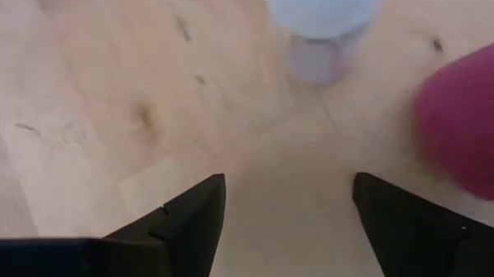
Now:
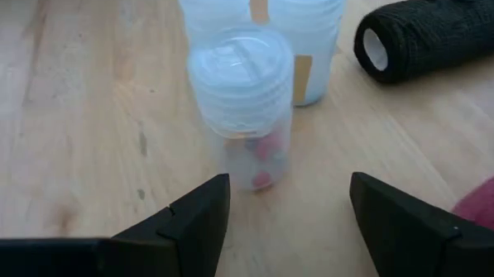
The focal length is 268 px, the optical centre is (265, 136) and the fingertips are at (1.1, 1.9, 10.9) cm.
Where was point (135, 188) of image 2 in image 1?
[192, 75]
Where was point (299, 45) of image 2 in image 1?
out of view
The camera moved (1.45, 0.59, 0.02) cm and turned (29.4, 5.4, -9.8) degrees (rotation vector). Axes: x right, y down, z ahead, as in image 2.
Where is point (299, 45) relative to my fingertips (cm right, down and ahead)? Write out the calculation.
Same point in image 1: out of view, so can't triangulate
Depth ≈ 11.9 cm
Right of the camera = (x - centre x) · depth / focal length = (299 - 265) · 11.9 / 268 = 1.5 cm
Down from the camera = (y - centre y) · depth / focal length = (45 - 136) · 11.9 / 268 = -4.0 cm
From the fingertips = (right, down, depth) - fingertips = (1.5, -4.0, 11.9) - (1.1, 1.9, 10.9) = (0.4, -5.9, 1.0) cm
Between the fingers? no
